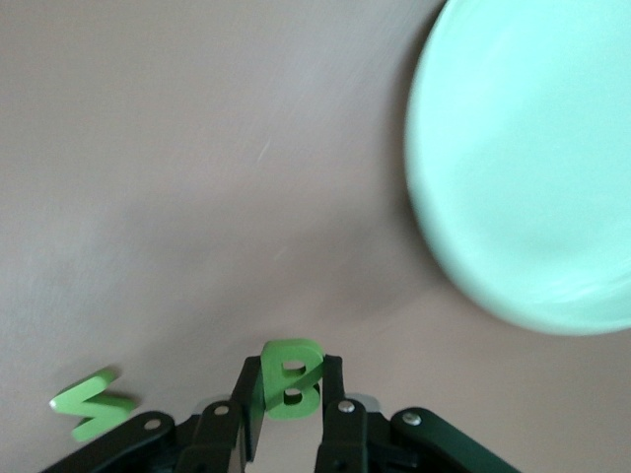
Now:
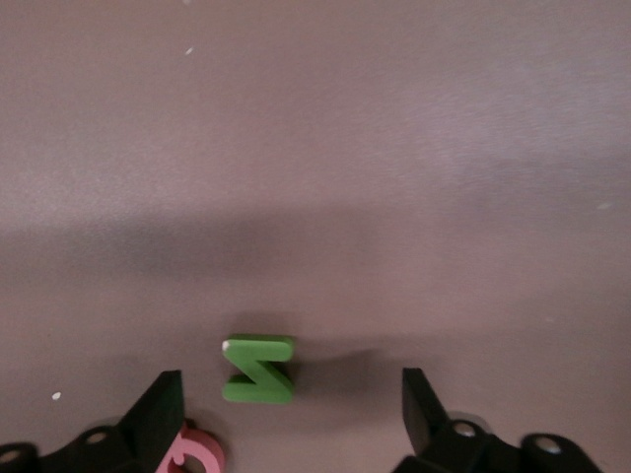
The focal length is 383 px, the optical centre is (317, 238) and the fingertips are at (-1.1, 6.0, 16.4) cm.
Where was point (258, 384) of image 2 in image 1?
[97, 416]
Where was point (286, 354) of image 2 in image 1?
[101, 384]
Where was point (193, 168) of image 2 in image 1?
out of view
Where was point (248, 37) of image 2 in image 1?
out of view
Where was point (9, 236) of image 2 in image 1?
out of view
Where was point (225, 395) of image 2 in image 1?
[77, 439]
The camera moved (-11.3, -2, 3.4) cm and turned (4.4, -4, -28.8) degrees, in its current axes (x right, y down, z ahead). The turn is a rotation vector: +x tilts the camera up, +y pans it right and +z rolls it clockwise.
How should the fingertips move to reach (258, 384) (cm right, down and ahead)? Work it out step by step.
Match in image 1: (97, 416)
Lens distortion: small
With the camera's turn undone = (97, 416) rotated by (-4.4, 4, 28.8) degrees = (62, 322)
Parallax in x = 62 - 258 = -196 px
Pixels from centre = 62 - 317 = -255 px
Depth = (focal length * move right - pixels from centre * move ahead) / parallax = (383 * (-11.3) - (-255) * 3.4) / (-196) = (-4327.9 - (-867)) / (-196) = -3460.9 / (-196) = 17.7 cm
Right of the camera = (x - centre x) * depth / focal length = (258 - 317) * 17.7 / 383 = -2.7 cm
Down from the camera = (y - centre y) * depth / focal length = (384 - 238) * 17.7 / 383 = 6.7 cm
Offset = (right, down, depth) - fingertips = (-2.7, 6.7, 17.7) - (-1.1, 6.0, 16.4) = (-1.6, 0.7, 1.3) cm
Between the fingers? maybe
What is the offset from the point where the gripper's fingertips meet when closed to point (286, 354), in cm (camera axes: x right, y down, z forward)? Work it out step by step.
Match in image 1: (101, 384)
Lens distortion: small
With the camera's turn undone = (101, 384) rotated by (-4.4, 4, 28.8) degrees = (81, 296)
Parallax in x = 81 - 286 = -205 px
Pixels from centre = 81 - 317 = -236 px
Depth = (focal length * move right - pixels from centre * move ahead) / parallax = (383 * (-11.3) - (-236) * 3.4) / (-205) = (-4327.9 - (-802.4)) / (-205) = -3525.5 / (-205) = 17.2 cm
Right of the camera = (x - centre x) * depth / focal length = (286 - 317) * 17.2 / 383 = -1.4 cm
Down from the camera = (y - centre y) * depth / focal length = (354 - 238) * 17.2 / 383 = 5.2 cm
Offset = (right, down, depth) - fingertips = (-1.4, 5.2, 17.2) - (-1.1, 6.0, 16.4) = (-0.3, -0.8, 0.8) cm
Between the fingers? maybe
